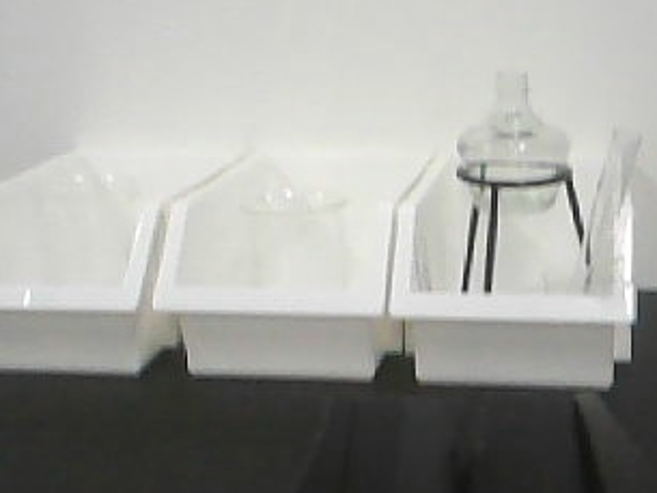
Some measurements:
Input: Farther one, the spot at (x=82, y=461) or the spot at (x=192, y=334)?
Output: spot at (x=192, y=334)
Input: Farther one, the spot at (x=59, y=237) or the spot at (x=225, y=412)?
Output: spot at (x=59, y=237)
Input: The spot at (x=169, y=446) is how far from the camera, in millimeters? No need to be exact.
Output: 635
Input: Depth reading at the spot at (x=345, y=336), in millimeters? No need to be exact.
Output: 702
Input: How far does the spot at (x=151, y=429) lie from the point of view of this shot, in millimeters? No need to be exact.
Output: 663
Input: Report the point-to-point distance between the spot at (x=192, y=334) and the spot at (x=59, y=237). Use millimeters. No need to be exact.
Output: 195
